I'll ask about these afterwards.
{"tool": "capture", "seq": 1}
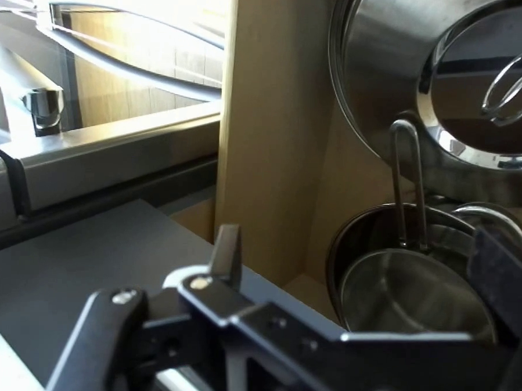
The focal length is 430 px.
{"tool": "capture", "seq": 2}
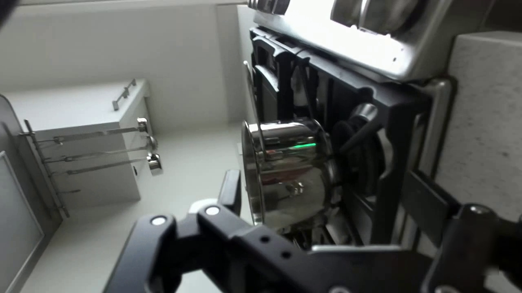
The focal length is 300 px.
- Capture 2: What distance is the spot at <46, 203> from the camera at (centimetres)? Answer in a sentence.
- The distance between the camera and the spot at <46, 203> comes out to 98.4 centimeters.
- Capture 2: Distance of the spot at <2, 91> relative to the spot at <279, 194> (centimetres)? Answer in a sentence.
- The segment joining the spot at <279, 194> and the spot at <2, 91> has a length of 174.1 centimeters.
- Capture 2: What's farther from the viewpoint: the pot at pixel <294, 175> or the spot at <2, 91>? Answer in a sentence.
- Of the pair the pot at pixel <294, 175> and the spot at <2, 91>, the one farther out is the spot at <2, 91>.
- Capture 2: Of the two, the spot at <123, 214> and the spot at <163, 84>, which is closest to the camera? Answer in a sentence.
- Measured from the camera, the closer of the spot at <123, 214> and the spot at <163, 84> is the spot at <123, 214>.
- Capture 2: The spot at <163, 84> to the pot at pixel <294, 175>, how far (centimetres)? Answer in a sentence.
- In the real scene, the spot at <163, 84> and the pot at pixel <294, 175> are separated by 140.1 centimeters, point to point.
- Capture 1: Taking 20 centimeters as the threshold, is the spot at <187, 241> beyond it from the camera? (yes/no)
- Yes.
